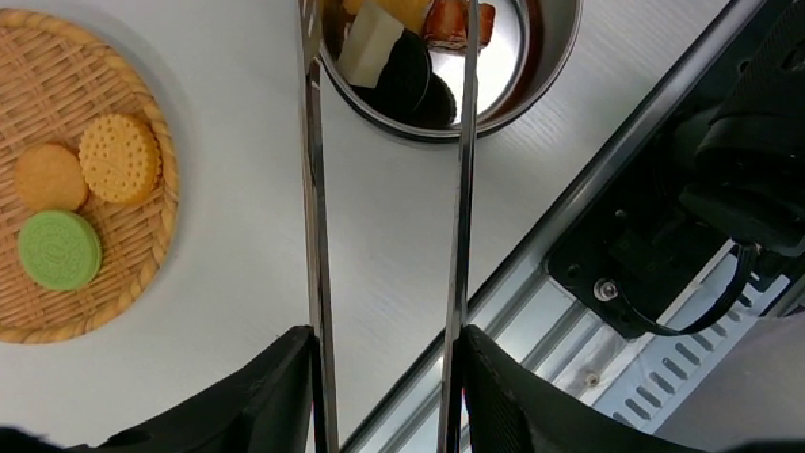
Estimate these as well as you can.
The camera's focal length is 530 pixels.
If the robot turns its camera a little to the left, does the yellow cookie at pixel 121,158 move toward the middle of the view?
yes
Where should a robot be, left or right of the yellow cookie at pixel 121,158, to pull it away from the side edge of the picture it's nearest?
right
